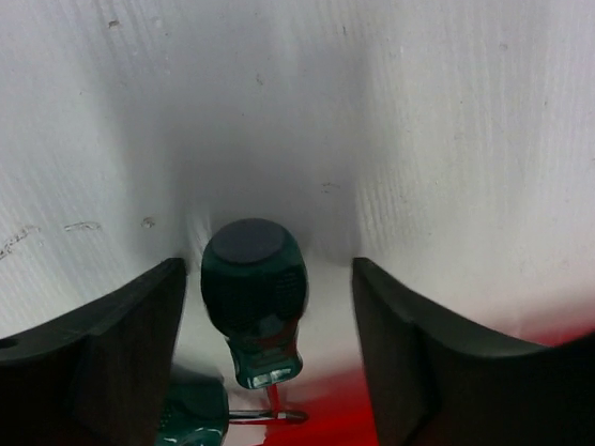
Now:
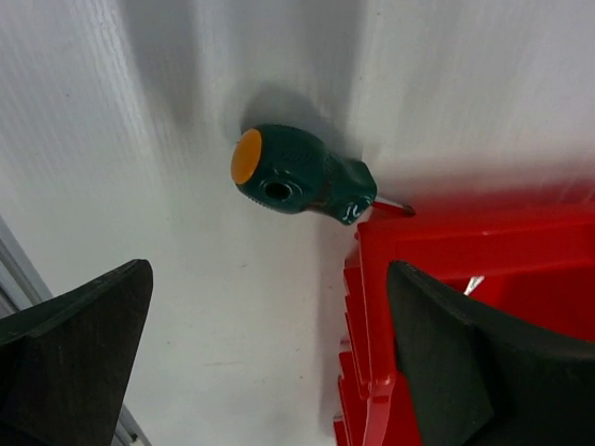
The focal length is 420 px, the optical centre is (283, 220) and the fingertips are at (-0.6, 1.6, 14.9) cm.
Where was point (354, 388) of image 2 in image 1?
out of view
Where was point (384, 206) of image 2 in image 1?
[261, 422]
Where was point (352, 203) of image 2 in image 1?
[197, 441]
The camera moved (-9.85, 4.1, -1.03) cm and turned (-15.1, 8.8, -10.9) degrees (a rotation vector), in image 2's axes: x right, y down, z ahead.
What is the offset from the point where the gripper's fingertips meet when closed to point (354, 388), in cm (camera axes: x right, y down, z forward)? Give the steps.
Match in image 1: out of view, so can't triangulate
Depth ≈ 25.7 cm
Right of the camera = (x − centre x) × depth ÷ focal length = (354 − 283) × 25.7 ÷ 420 = 4.3 cm
Down from the camera = (y − centre y) × depth ÷ focal length = (388 − 220) × 25.7 ÷ 420 = 10.3 cm
From the fingertips = (right, down, depth) − fingertips = (4.3, 10.3, 25.7) − (-0.6, 1.6, 14.9) = (4.9, 8.7, 10.8) cm
Between the fingers? no
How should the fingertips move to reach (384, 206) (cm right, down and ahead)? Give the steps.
Match in image 1: (261, 422)
Lens distortion: small
With the camera's turn undone = (261, 422) rotated by (15.1, -8.8, 10.9) degrees = (174, 289)
Shift in x = 174 − 384 = -210 px
Pixels from centre = 174 − 283 = -109 px
Depth = (focal length × move right − pixels from centre × move ahead) ÷ shift = (420 × (-9.85) − (-109) × (-1.03)) ÷ (-210) = (-4137 − 112.27) ÷ (-210) = -4249.27 ÷ (-210) = 20.2 cm
Right of the camera = (x − centre x) × depth ÷ focal length = (384 − 283) × 20.2 ÷ 420 = 4.9 cm
Down from the camera = (y − centre y) × depth ÷ focal length = (206 − 220) × 20.2 ÷ 420 = -0.7 cm
From the fingertips = (right, down, depth) − fingertips = (4.9, -0.7, 20.2) − (-0.6, 1.6, 14.9) = (5.5, -2.3, 5.3) cm
Between the fingers? no
